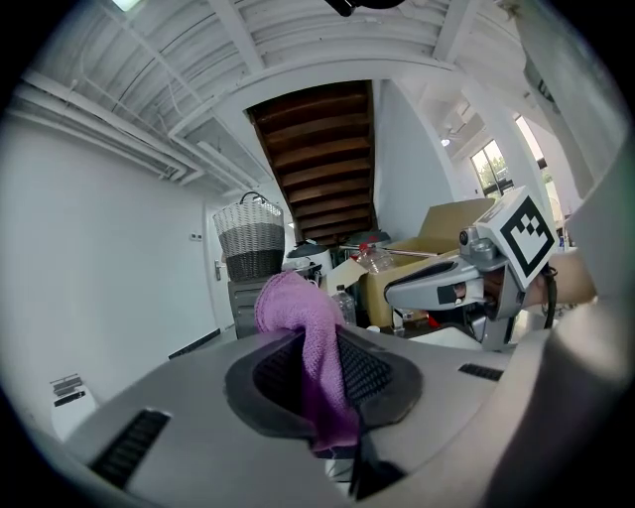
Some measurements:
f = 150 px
Q1. Would you say pixel (205, 144) or pixel (256, 170) is farther from the camera?
A1. pixel (256, 170)

Q2. What's the as-the-crow-flies distance from pixel (319, 129) to pixel (214, 178) in cm?
A2. 184.9

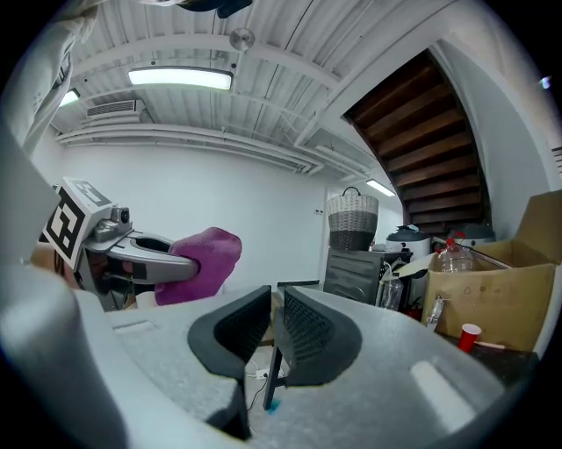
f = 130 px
Q3. Would you say pixel (356, 133) or pixel (264, 198) is farther from the camera?
A3. pixel (264, 198)

Q4. What's the as-the-crow-flies distance from pixel (283, 167) to pixel (316, 245) in cm?
A4. 164.0

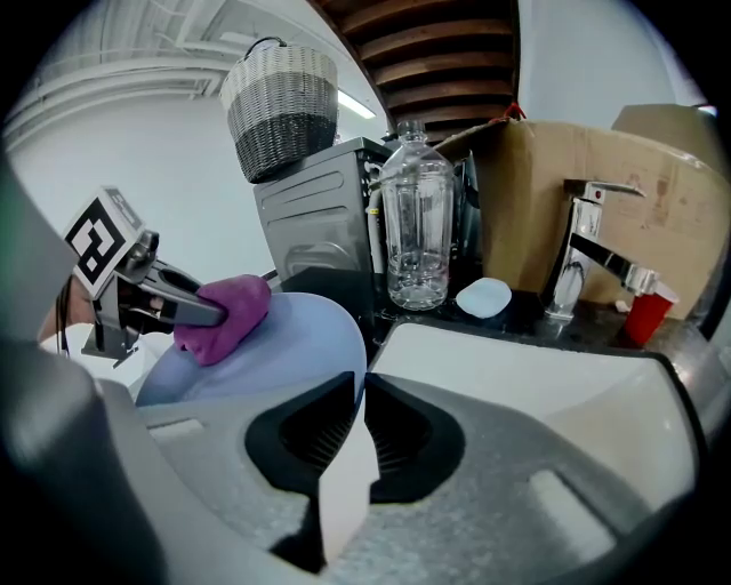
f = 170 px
Q5. Would you say pixel (476, 214) or pixel (300, 278) is farther from the camera?
A5. pixel (476, 214)

Q6. What's the as-the-crow-flies distance from pixel (300, 278) to pixel (274, 237) in cm?
A6. 39.5

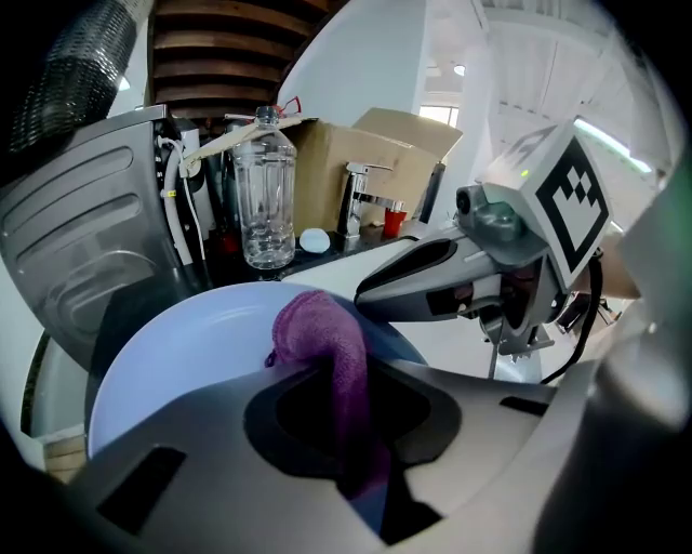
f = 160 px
Q7. Would you say pixel (222, 293) or pixel (289, 222) is farther from the camera?
A7. pixel (289, 222)

Q8. What's the as-the-crow-flies distance from pixel (447, 192) to pixel (317, 153) in cm?
A8. 157.0

